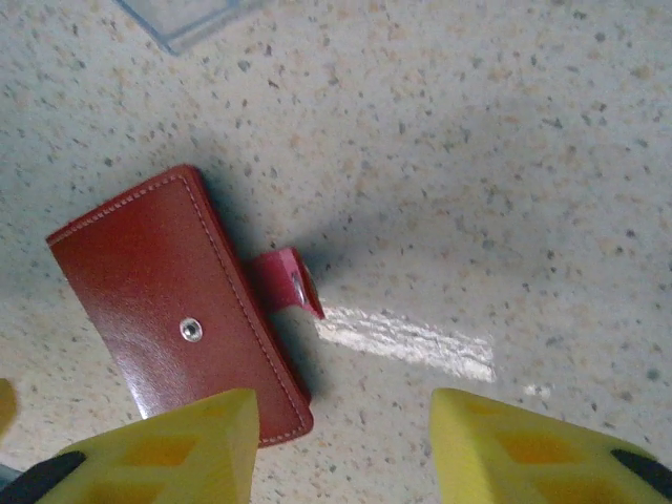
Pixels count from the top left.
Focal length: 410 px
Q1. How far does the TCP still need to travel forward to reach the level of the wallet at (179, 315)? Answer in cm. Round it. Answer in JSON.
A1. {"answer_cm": 6}

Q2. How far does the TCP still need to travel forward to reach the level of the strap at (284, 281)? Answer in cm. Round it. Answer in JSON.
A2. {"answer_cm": 6}

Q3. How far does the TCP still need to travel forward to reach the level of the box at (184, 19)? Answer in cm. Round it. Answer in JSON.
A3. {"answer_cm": 9}

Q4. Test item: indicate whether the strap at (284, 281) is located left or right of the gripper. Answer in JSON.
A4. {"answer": "left"}

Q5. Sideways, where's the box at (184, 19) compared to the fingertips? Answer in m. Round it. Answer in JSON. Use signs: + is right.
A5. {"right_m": -0.05}

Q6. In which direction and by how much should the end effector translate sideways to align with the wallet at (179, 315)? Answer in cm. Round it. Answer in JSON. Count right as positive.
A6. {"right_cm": -6}

